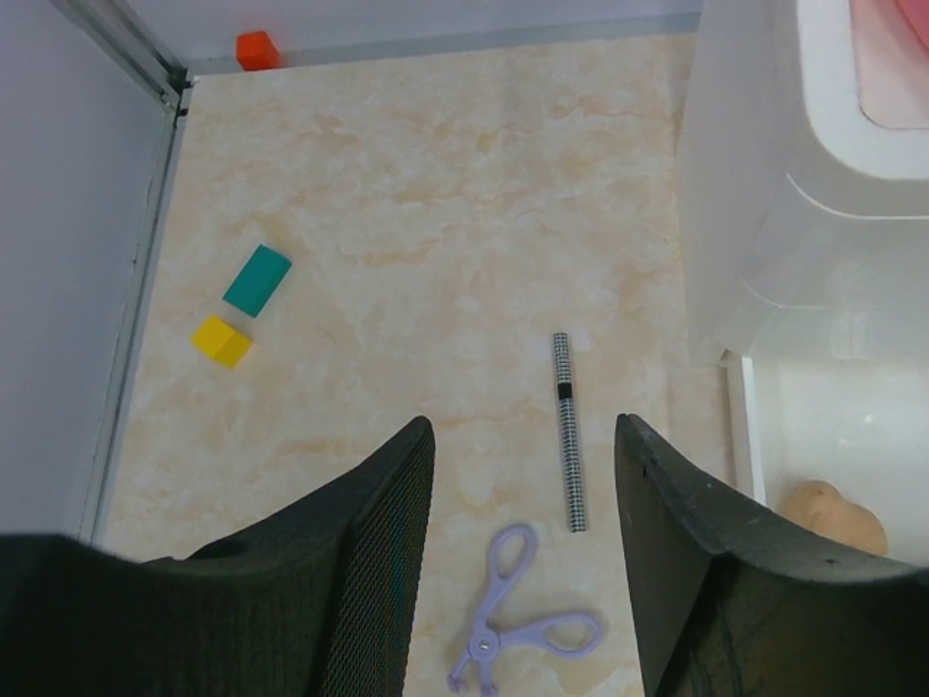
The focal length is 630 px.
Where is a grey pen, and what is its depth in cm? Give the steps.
Location: (566, 420)
Edges: (560, 332), (577, 532)
Size in pixels = sqrt((577 - 560)**2 + (532 - 332)**2) = 201 px
True size ~ 13.1 cm
Depth = focal length * true size / size in pixels = 630 * 13.1 / 201 = 41.1 cm
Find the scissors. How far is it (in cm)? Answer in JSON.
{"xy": [489, 639], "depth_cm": 36.4}
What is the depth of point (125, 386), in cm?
49.2
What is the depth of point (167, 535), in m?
0.42
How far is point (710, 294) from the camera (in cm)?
33.8
